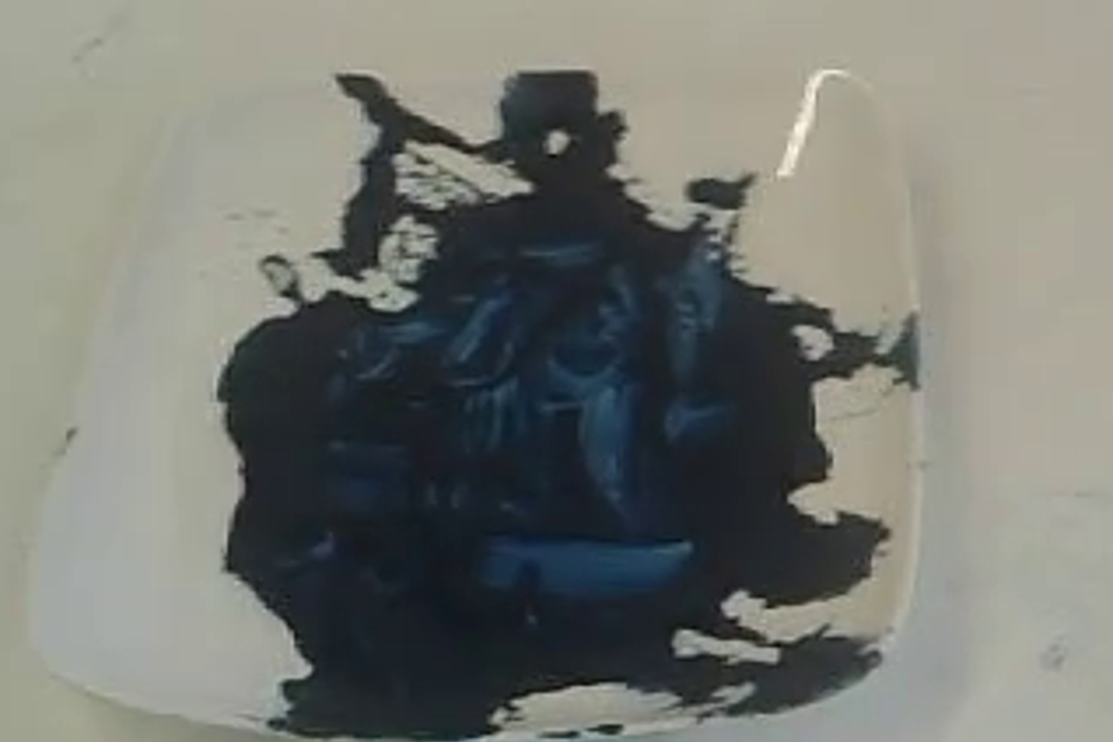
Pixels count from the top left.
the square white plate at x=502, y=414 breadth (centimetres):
24.3
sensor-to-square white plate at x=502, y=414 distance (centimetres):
50.1
